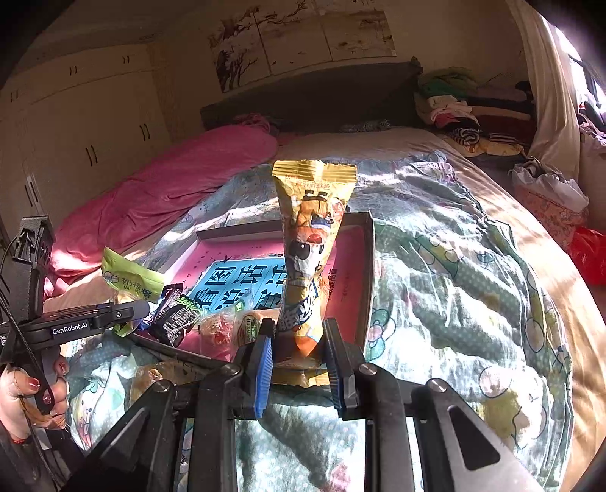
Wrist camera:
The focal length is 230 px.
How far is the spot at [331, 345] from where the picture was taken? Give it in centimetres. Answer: About 9.4 centimetres.
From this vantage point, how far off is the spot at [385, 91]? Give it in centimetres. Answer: About 139.8 centimetres.
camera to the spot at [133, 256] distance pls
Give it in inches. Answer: About 19.2 inches.
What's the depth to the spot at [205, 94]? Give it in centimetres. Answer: About 192.9 centimetres.
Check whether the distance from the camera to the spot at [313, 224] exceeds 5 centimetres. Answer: Yep.
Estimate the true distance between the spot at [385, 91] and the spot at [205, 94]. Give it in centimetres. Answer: About 189.2 centimetres.
